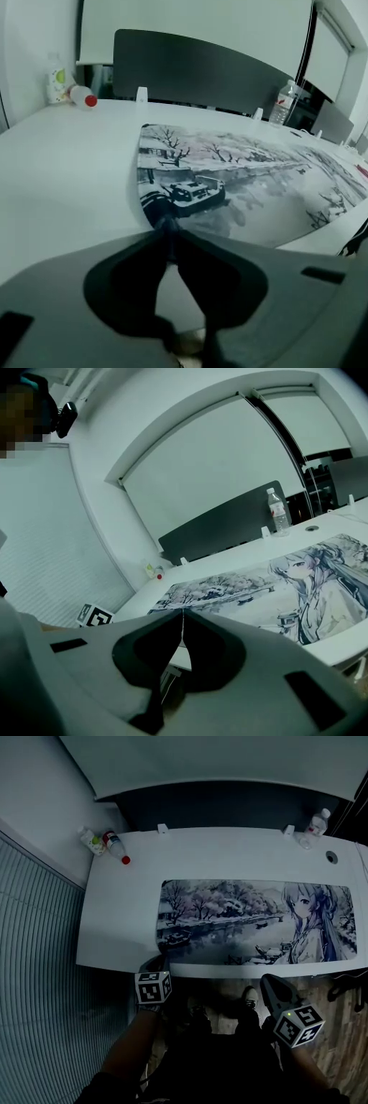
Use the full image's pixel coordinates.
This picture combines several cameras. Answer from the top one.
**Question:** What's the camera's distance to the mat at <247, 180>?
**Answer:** 8.5 in

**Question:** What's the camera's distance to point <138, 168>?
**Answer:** 7.1 in

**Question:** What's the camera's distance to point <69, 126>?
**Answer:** 9.4 in

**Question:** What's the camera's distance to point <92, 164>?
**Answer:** 6.8 in

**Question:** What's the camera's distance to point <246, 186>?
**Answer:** 8.0 in

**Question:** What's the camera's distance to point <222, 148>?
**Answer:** 11.0 in

